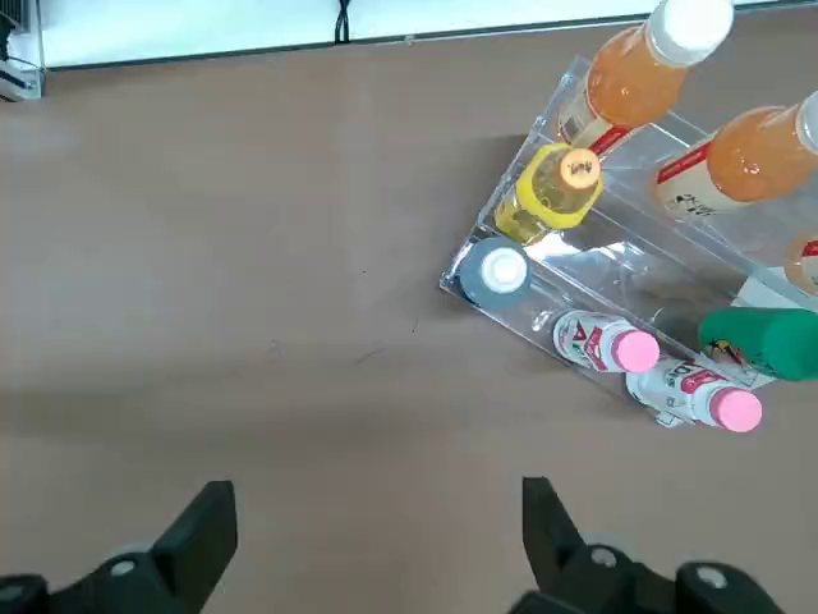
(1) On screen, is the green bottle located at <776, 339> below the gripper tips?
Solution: No.
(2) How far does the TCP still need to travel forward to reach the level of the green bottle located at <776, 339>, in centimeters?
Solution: About 27.9 cm.
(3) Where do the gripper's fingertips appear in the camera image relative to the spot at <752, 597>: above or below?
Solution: The gripper's fingertips appear above the spot at <752, 597> in the camera image.
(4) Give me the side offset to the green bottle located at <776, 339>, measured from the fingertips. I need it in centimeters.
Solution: 32.9 cm right to line up with the green bottle located at <776, 339>.
